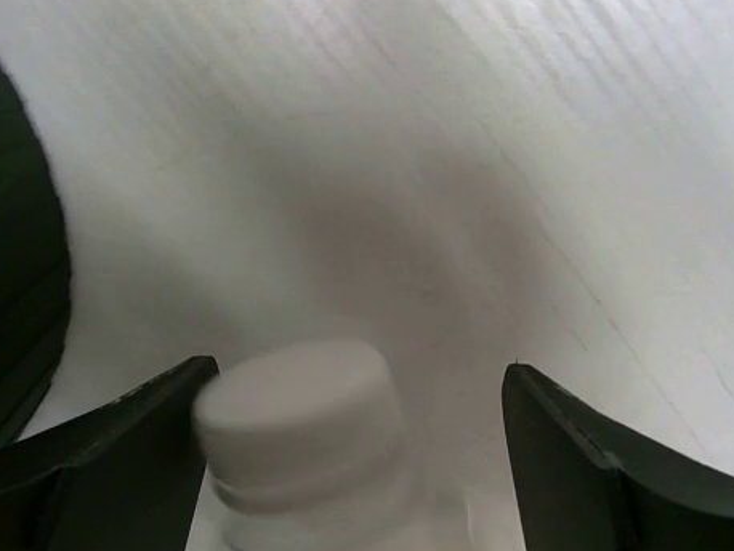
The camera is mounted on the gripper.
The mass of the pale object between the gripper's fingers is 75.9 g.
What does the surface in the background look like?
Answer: Pale, with faint streaky lines
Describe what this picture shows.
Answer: A blurry close-up shows a whitish, rounded, cap-like object between two dark gripper fingers, above a pale streaked surface, with a dark curved shape at the left edge.
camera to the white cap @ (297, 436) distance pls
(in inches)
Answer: The white cap @ (297, 436) is at a depth of 5.3 in.
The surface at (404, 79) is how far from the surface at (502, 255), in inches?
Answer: The estimated distance from the surface at (404, 79) to the surface at (502, 255) is 1.8 in.
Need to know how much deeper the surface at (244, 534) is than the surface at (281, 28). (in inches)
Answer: The offset in depth of the surface at (244, 534) relative to the surface at (281, 28) is 0.9 in.
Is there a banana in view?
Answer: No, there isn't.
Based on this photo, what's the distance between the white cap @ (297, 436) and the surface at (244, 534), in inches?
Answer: Between the white cap @ (297, 436) and the surface at (244, 534), the distance is 1.5 in.
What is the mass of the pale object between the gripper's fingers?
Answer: Its mass is 75.9 g.
